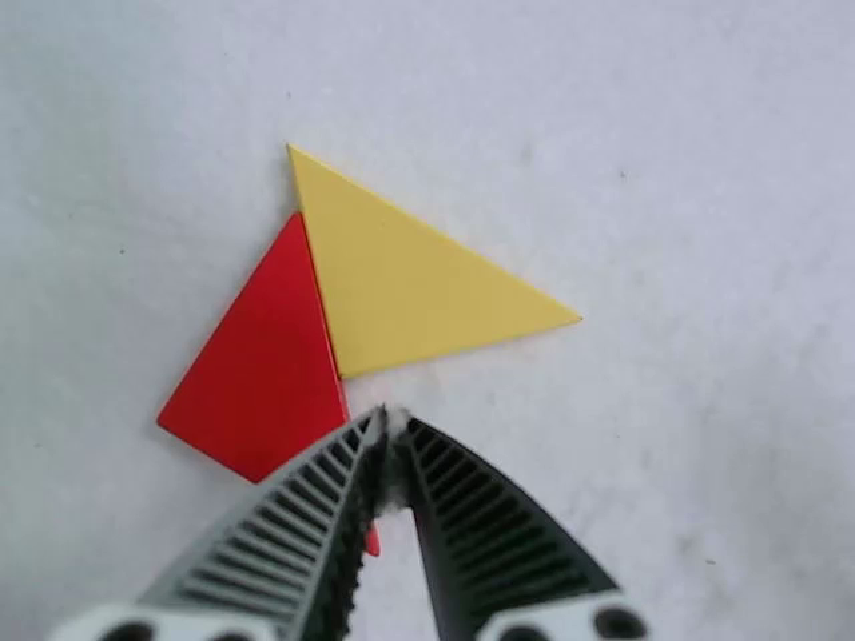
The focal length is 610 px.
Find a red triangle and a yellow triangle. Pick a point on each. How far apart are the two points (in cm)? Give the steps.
Red triangle: at (259, 394), depth ≈ 15.3 cm
Yellow triangle: at (408, 294), depth ≈ 15.5 cm
Offset in the image plane ≈ 4.5 cm
Depth offset = 15.5 - 15.3 = 0.2 cm
Distance = √(offset in the image plane² + depth offset²) = √(4.5² + 0.2²) = 4.5 cm
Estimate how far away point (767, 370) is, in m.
0.162
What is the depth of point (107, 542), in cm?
15.8
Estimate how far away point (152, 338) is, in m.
0.162
